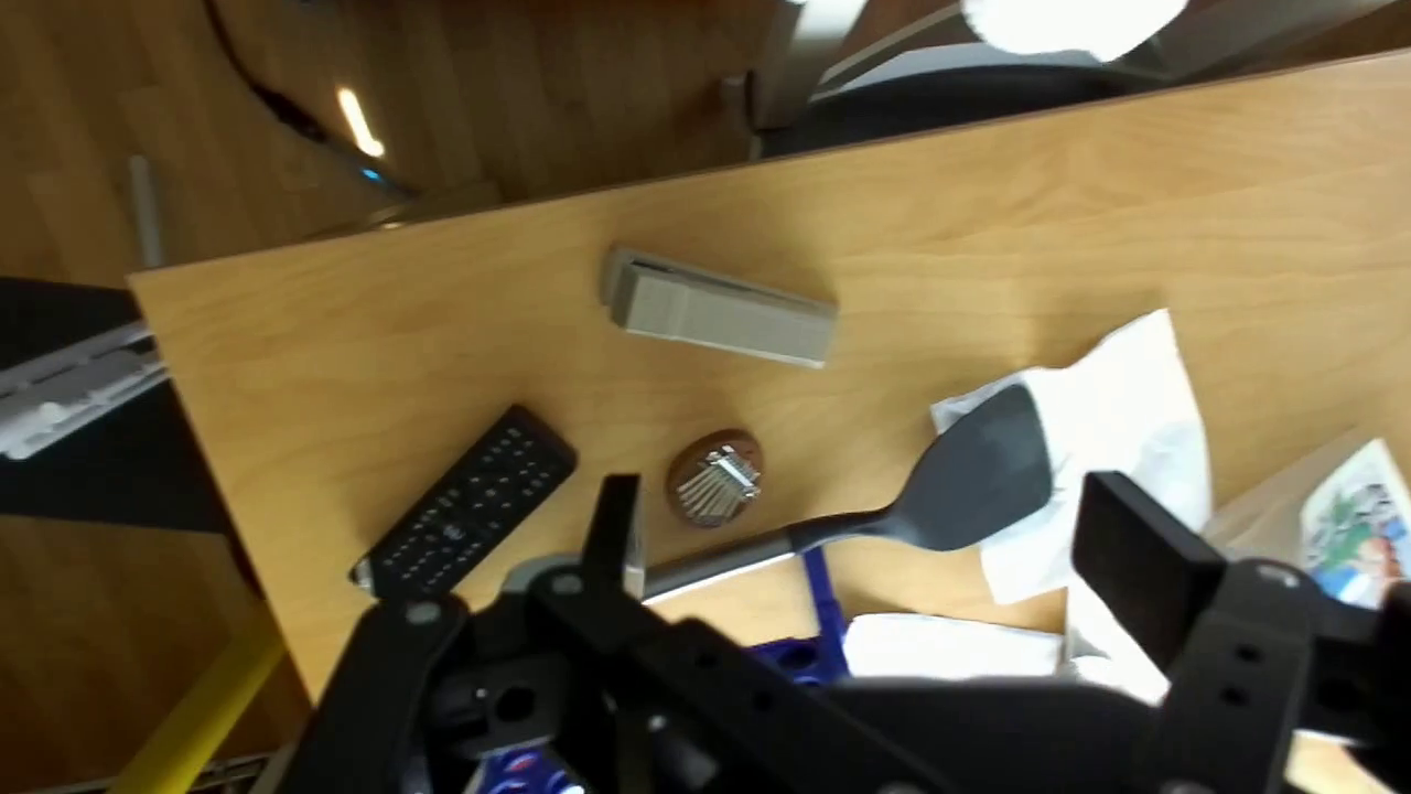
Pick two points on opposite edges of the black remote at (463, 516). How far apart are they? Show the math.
Real size ≈ 5.4 cm
Edge pixels: (433, 486), (494, 547)
Size in pixels = √((494 − 433)² + (547 − 486)²) = 86 px
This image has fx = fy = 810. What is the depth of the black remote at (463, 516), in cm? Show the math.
Distance from the camera = focal length × real size ÷ size in pixels = 810 × 5.4 ÷ 86 = 50.9 cm
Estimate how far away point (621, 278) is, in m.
0.44
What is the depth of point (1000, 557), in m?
0.56
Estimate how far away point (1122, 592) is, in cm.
14.2
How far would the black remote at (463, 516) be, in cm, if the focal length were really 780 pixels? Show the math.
Distance from the camera = focal length × real size ÷ size in pixels = 780 × 5.4 ÷ 86 = 49.0 cm
